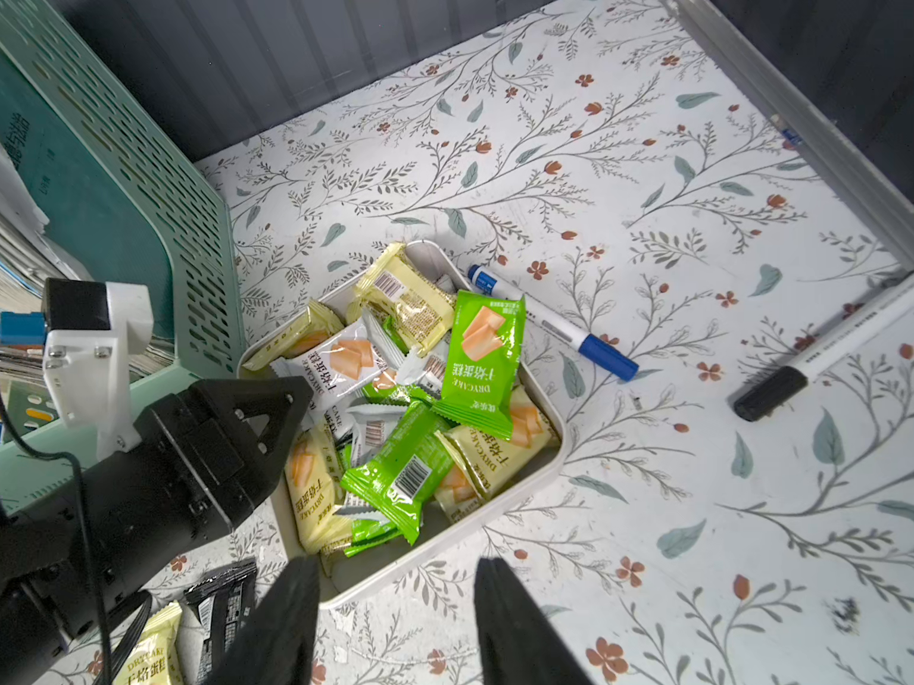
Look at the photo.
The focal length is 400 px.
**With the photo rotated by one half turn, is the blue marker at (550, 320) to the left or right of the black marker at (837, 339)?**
right

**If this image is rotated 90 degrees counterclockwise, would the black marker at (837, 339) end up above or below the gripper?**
above

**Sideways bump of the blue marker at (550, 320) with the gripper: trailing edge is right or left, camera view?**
left

